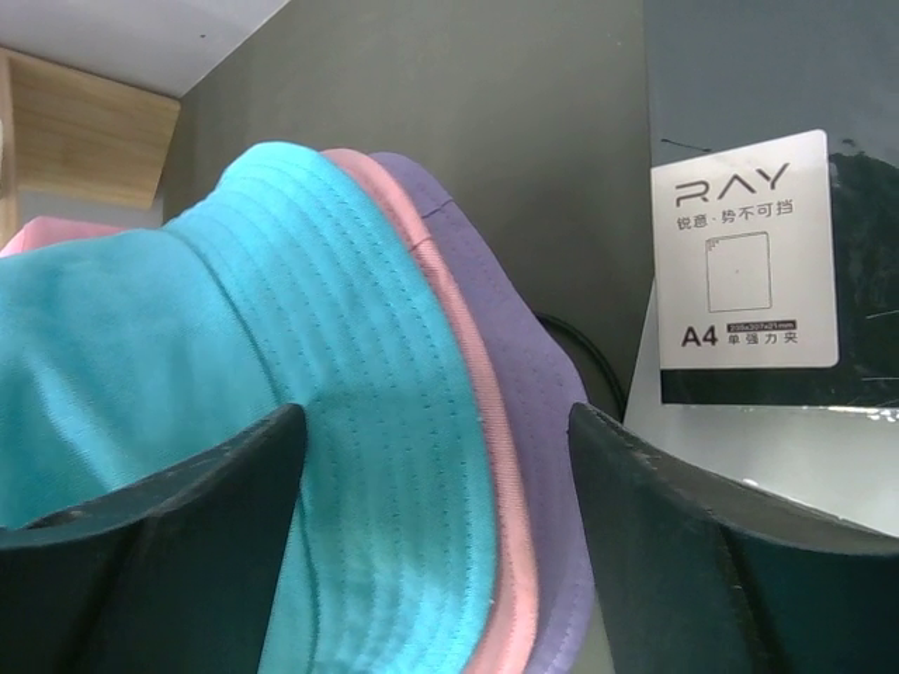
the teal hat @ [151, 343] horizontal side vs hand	left
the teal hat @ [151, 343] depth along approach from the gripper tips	0.6 in
